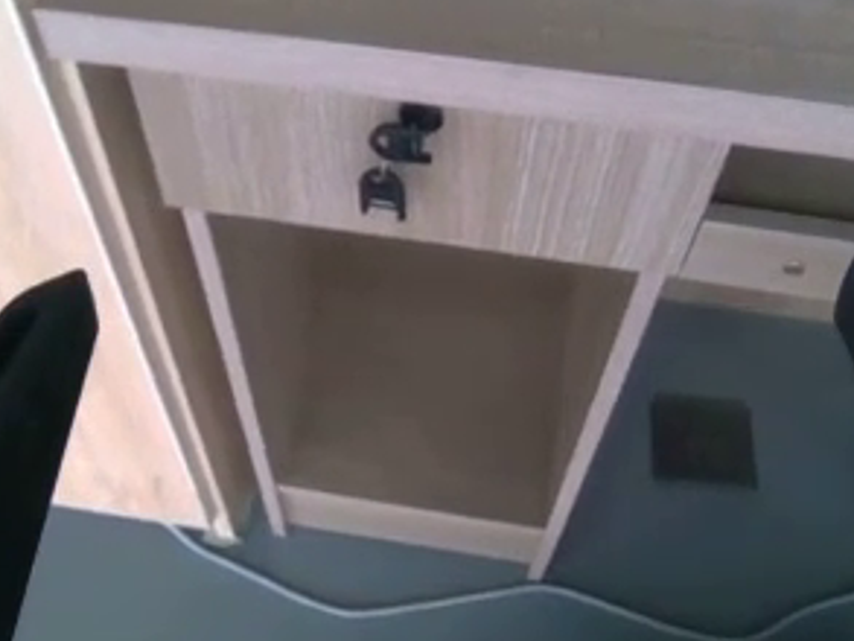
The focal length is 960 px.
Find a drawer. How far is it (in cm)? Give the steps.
Pixel: (558, 190)
Opposite edges: (150, 139), (691, 206)
Span in pixels = sqrt((691 - 150)^2 + (206 - 139)^2) = 545 px
Real span: about 26.2 cm
Depth = focal length * real span / span in pixels = 960 * 26.2 / 545 = 46.2 cm
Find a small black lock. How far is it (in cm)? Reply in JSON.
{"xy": [383, 187], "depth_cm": 44.1}
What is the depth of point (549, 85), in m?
0.383
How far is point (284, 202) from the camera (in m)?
0.491
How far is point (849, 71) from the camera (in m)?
0.378
